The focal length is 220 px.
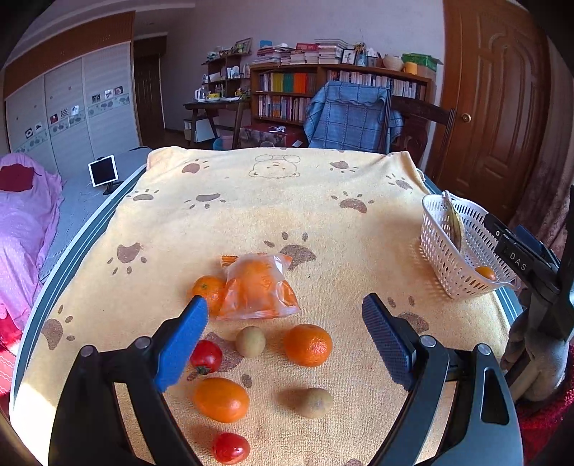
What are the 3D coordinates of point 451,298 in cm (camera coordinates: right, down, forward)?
(21.5, 8.0, 21.7)

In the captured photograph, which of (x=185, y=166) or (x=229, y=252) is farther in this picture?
(x=185, y=166)

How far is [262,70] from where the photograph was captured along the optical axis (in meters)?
1.67

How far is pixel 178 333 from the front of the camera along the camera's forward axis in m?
0.08

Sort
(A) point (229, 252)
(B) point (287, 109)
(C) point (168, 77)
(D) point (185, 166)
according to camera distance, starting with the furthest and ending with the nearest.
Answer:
(C) point (168, 77), (B) point (287, 109), (D) point (185, 166), (A) point (229, 252)

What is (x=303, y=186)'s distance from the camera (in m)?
0.39

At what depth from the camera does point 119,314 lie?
0.612ft

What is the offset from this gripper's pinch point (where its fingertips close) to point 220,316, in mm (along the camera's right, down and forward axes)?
(-56, 35, 47)

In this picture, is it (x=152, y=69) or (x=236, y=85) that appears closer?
(x=236, y=85)

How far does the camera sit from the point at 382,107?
1.01 m

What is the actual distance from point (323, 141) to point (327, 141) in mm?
36

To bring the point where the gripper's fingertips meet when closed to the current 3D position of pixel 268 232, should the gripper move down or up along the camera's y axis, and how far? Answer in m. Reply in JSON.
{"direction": "up", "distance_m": 0.041}

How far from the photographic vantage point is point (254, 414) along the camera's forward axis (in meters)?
0.13

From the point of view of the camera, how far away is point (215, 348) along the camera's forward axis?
16.2cm

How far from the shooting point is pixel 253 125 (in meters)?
1.78

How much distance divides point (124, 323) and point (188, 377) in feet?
0.32

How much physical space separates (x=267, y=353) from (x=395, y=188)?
38.2 cm

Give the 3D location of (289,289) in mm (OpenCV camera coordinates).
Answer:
(4, 46, 188)

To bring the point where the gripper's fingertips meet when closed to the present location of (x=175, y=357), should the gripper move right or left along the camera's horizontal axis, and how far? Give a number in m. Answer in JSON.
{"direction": "left", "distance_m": 0.043}

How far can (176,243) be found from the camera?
0.27 meters

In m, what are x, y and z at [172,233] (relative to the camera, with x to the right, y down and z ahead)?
(-0.162, -0.004, 0.287)

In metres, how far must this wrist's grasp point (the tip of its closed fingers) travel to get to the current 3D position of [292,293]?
0.06

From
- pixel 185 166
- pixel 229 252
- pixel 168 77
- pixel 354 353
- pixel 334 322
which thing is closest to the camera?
pixel 354 353

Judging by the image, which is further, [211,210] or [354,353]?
[211,210]

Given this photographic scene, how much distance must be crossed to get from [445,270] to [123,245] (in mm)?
434

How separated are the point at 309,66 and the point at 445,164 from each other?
1.24m

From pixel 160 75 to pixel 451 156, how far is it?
19.916 ft
